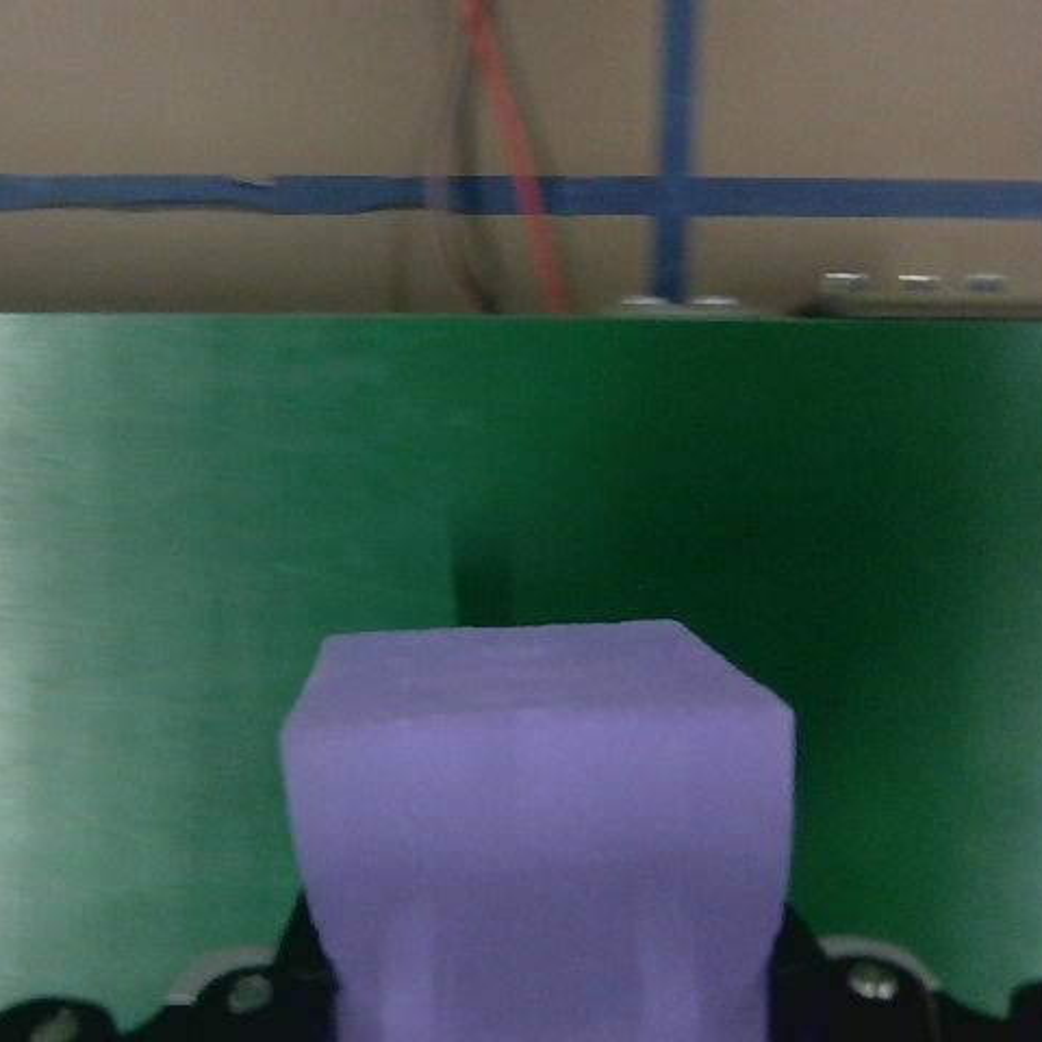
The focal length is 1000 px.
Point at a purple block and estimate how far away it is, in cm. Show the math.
Pixel: (541, 812)
Edge pixels: (294, 831), (791, 831)
Apparent size = 791 - 294 = 497 px
True size: about 5.9 cm
Distance = focal length * true size / apparent size = 1000 * 5.9 / 497 = 11.9 cm
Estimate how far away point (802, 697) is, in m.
0.20
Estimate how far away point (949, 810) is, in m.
0.20
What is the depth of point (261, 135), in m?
0.26
